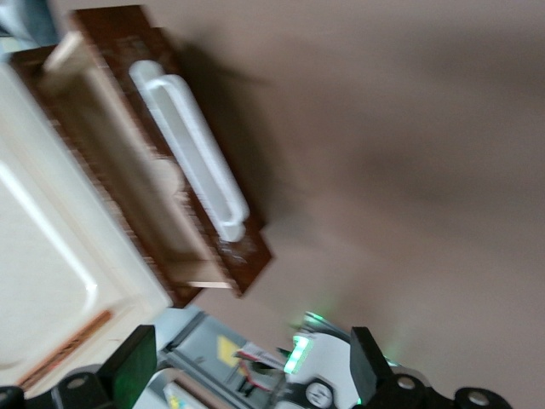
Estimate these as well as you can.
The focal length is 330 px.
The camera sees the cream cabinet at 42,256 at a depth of 34.9 centimeters.
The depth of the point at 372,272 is 52.0 centimeters.
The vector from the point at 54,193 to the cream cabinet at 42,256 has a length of 6.8 centimeters.
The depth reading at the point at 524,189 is 33.7 centimeters.
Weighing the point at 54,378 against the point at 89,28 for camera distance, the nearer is the point at 89,28.
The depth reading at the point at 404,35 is 31.9 centimeters.
